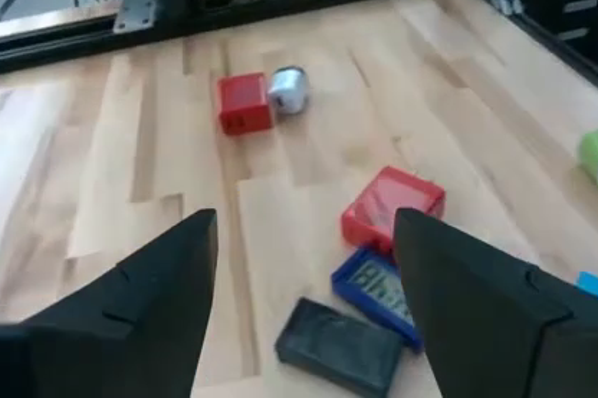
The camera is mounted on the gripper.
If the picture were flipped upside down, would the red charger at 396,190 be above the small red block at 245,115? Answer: yes
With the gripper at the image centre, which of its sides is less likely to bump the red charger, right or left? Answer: left
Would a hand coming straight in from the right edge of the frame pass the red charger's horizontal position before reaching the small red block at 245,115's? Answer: yes
